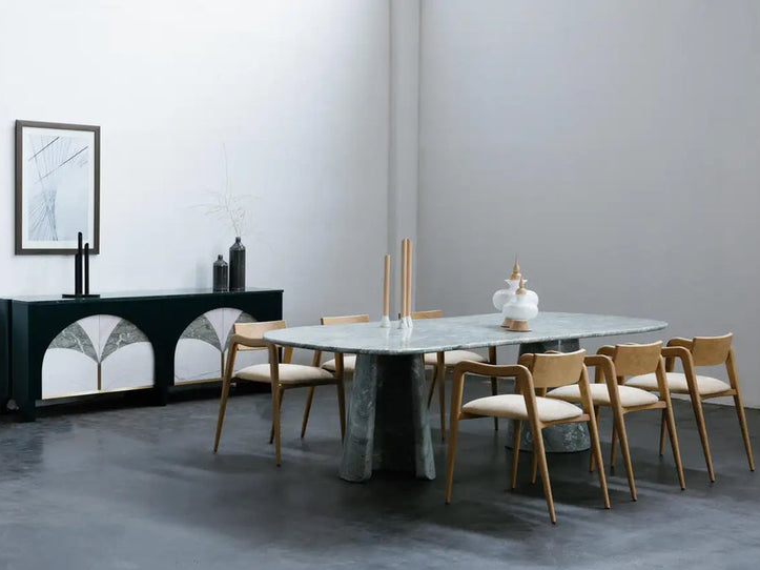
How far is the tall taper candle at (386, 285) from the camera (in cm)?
569.3
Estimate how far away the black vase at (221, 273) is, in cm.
803.1
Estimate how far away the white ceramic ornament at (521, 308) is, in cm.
570.3
